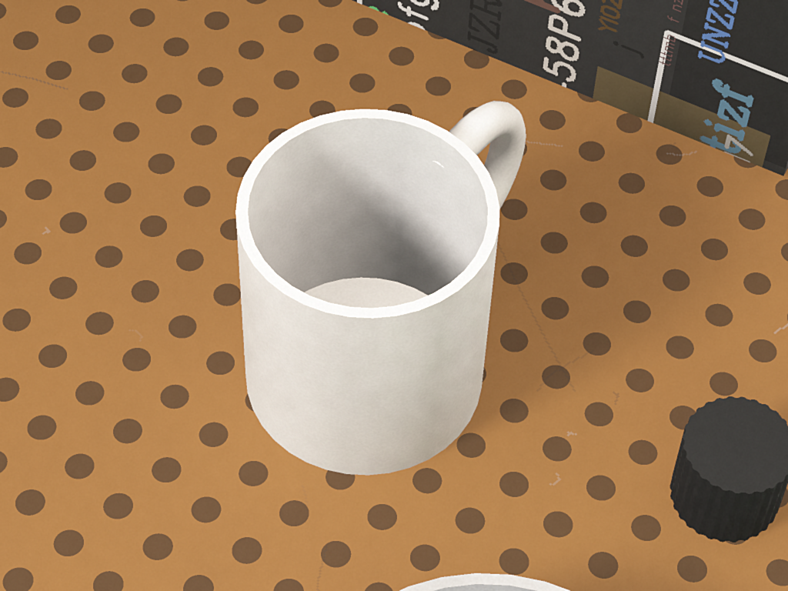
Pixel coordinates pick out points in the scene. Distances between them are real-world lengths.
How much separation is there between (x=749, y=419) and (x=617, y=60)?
0.136 metres

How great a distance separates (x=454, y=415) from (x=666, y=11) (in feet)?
0.458

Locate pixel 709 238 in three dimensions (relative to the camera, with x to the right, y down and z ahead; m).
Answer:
(0.095, -0.017, 0.633)

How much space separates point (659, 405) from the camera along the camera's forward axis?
598mm

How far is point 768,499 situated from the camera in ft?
1.827

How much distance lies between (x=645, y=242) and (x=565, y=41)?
6.9 cm

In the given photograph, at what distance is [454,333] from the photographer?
540 mm

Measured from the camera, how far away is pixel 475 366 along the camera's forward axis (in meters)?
0.570

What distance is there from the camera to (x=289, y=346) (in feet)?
1.775

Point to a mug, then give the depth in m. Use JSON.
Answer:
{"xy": [372, 248], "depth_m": 0.604}

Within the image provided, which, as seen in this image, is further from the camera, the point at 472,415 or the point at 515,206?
the point at 515,206

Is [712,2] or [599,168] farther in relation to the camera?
[599,168]

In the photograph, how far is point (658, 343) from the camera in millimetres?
610

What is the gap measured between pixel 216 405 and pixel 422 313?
0.095m

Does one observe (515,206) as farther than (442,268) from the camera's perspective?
Yes

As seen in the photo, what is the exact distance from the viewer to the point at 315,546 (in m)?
0.568

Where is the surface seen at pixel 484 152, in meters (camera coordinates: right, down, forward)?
(0.028, -0.044, 0.650)

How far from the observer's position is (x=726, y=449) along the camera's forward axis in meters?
0.559
